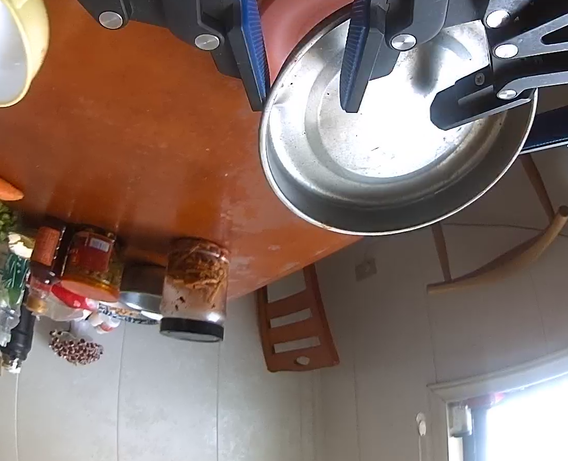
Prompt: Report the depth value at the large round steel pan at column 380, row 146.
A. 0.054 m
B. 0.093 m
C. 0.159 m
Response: C. 0.159 m

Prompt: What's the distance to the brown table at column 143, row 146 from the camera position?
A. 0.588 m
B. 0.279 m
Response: B. 0.279 m

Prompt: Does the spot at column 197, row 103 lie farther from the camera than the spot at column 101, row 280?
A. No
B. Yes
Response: A. No

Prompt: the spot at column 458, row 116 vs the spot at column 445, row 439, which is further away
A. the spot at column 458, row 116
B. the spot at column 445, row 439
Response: B. the spot at column 445, row 439

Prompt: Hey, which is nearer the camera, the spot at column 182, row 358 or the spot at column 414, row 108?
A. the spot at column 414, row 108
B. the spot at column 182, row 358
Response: A. the spot at column 414, row 108

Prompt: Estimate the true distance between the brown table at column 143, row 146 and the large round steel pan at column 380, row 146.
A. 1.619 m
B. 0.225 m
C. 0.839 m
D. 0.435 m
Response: B. 0.225 m

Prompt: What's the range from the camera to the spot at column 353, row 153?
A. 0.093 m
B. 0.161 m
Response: B. 0.161 m

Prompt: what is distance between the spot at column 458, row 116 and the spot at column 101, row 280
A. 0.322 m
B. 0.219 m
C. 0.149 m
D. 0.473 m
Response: D. 0.473 m

